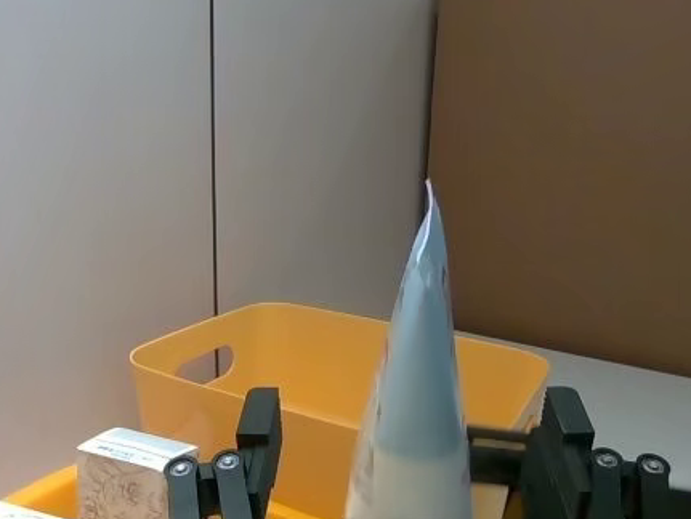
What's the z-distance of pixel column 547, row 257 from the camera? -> 86.1 centimetres.
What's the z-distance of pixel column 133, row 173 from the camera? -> 50.9 centimetres.
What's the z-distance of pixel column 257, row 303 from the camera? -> 63.8 centimetres.
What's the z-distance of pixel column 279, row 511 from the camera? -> 38.0 centimetres.
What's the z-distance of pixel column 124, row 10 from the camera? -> 48.1 centimetres.
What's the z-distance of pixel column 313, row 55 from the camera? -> 68.4 centimetres.
